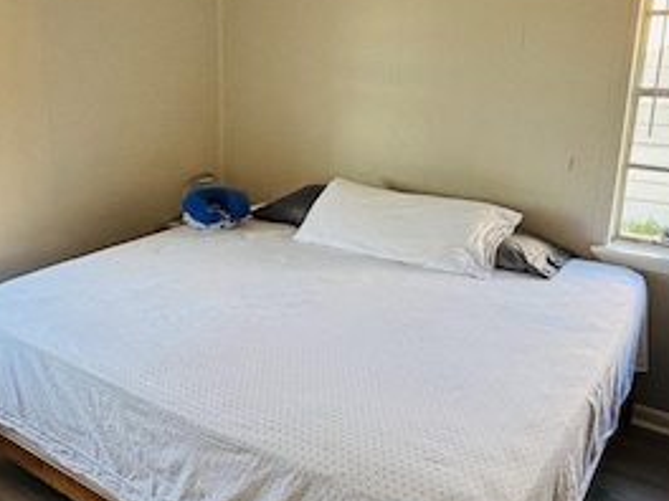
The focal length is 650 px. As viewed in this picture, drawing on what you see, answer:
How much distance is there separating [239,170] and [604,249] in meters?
2.05

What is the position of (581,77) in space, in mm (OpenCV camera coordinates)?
(1006, -742, 2826)

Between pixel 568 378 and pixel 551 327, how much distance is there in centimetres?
36

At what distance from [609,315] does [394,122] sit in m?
1.41

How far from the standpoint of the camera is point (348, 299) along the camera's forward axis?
2457 mm

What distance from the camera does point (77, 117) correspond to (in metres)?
3.04

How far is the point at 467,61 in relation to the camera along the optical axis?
3049mm

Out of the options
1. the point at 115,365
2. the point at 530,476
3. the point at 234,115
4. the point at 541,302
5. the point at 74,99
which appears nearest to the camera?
the point at 530,476

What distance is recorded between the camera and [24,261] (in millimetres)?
2971

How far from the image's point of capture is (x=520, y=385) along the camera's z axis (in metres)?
1.89

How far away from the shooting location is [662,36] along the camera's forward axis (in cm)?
271

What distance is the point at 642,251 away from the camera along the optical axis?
2917 mm

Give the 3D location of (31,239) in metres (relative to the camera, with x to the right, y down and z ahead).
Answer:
(-1.47, -0.06, 2.98)

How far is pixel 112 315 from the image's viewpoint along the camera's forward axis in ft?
7.17

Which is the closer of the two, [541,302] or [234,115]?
[541,302]

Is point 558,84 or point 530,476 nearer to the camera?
point 530,476

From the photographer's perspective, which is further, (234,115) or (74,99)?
(234,115)

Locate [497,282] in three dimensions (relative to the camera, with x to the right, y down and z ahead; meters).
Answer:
(0.62, 0.11, 2.71)

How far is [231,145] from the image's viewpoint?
12.9ft

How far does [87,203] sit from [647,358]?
2.66 metres

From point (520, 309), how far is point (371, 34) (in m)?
1.61

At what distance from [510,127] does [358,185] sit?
77 centimetres

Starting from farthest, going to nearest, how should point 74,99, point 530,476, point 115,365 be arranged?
point 74,99 → point 115,365 → point 530,476
